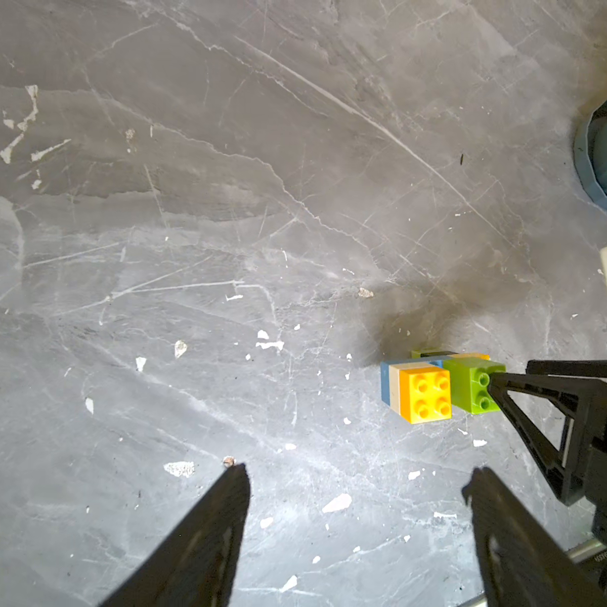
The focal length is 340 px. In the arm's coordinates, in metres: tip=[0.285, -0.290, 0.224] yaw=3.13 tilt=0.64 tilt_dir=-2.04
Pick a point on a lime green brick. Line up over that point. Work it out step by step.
Lime green brick: pixel (470, 372)
Where the gripper would land: (277, 381)
Error right in the picture ≈ 0.129 m
Error up in the picture ≈ 0.012 m
Picture right, in the arm's axes = (cos(yaw), sin(yaw)) = (cos(3.13), sin(3.13)) = (-1.000, 0.012)
Picture up, in the arm's axes = (-sin(yaw), cos(yaw)) = (-0.012, -1.000)
Move = error right · picture right + error up · picture up = 0.129 · (-1.000, 0.012) + 0.012 · (-0.012, -1.000) = (-0.129, -0.010) m
Target = tip + move = (0.285, -0.290) + (-0.129, -0.010) = (0.156, -0.300) m
Distance to move = √((-0.129)² + (-0.010)²) = 0.129 m
Lined up before moving (within 0.02 m)? 0.129 ≥ 0.02, so no
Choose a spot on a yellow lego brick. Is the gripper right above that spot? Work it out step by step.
Yellow lego brick: pixel (426, 384)
Where the gripper would land: (277, 381)
Error right in the picture ≈ 0.099 m
Error up in the picture ≈ 0.004 m
Picture right, in the arm's axes = (cos(yaw), sin(yaw)) = (cos(3.13), sin(3.13)) = (-1.000, 0.012)
Picture up, in the arm's axes = (-sin(yaw), cos(yaw)) = (-0.012, -1.000)
Move = error right · picture right + error up · picture up = 0.099 · (-1.000, 0.012) + 0.004 · (-0.012, -1.000) = (-0.099, -0.003) m
Target = tip + move = (0.285, -0.290) + (-0.099, -0.003) = (0.186, -0.293) m
Distance to move = √((-0.099)² + (-0.003)²) = 0.099 m
Lined up (within 0.02 m)? 0.099 ≥ 0.02, so no
